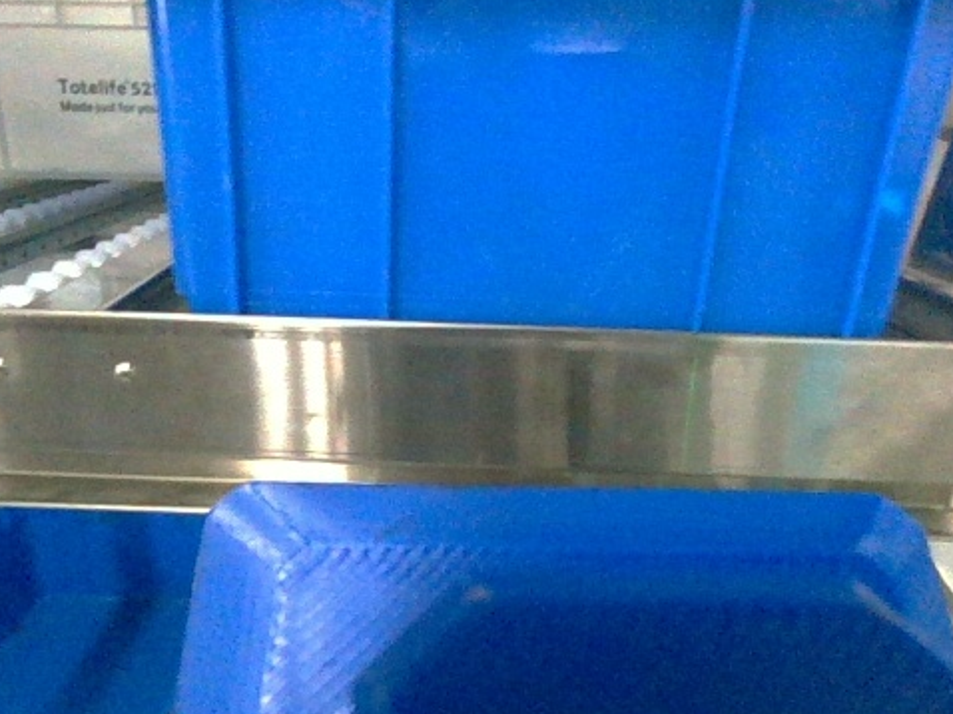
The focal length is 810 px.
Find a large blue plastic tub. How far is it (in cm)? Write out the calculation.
Pixel: (589, 122)
Edges: (162, 126), (936, 126)
Size in pixels = 936 - 162 = 774 px
Actual size ≈ 31.2 cm
Depth = focal length · actual size / size in pixels = 810 · 31.2 / 774 = 32.7 cm
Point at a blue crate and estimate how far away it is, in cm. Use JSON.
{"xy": [439, 681], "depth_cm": 6.0}
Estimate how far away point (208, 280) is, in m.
0.353
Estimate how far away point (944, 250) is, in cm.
48.0
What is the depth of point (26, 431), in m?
0.366
